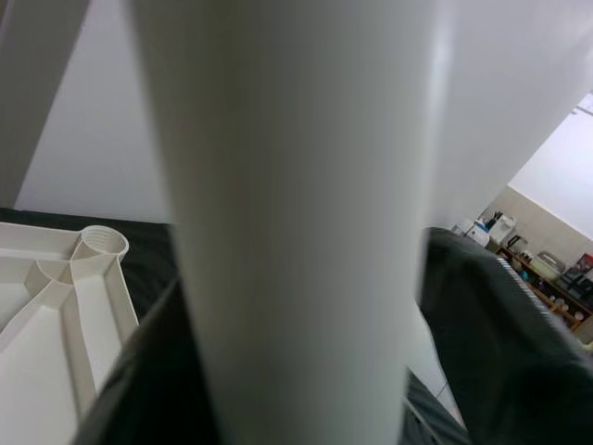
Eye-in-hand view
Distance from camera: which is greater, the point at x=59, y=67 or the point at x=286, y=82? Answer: Of the point at x=59, y=67 and the point at x=286, y=82, the one with the larger depth is the point at x=59, y=67.
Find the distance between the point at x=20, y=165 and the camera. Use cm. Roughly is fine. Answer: From the lens, the point at x=20, y=165 is about 47 cm away.
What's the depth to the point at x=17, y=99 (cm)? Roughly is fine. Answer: Along the camera's viewing axis, the point at x=17, y=99 is 43 cm out.
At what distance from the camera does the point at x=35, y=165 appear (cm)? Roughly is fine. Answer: From where the picture was taken, the point at x=35, y=165 is about 48 cm away.
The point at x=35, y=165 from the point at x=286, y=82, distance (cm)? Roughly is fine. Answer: Straight-line distance, the point at x=35, y=165 to the point at x=286, y=82: 55 cm.
